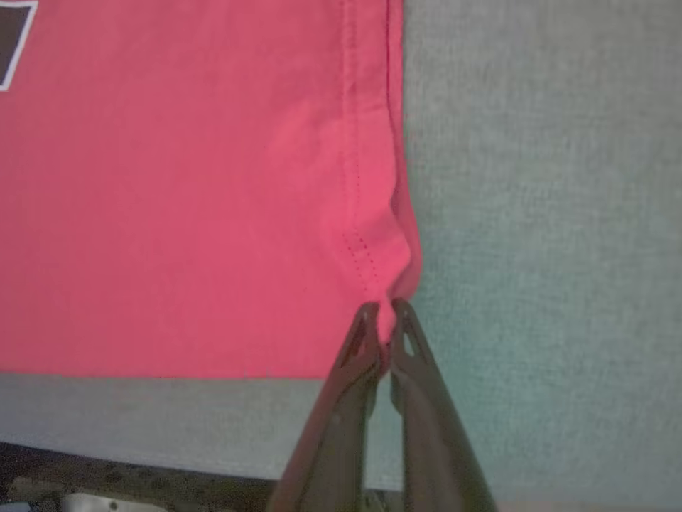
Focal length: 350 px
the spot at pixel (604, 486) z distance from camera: 13cm
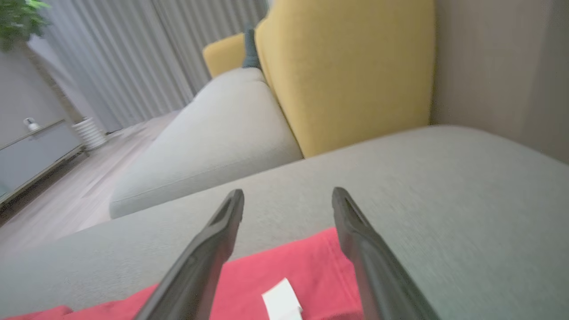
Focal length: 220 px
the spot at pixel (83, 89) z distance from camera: 313cm
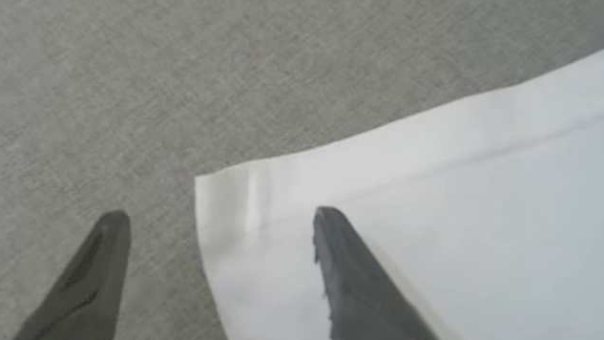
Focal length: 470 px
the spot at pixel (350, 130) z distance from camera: 13cm
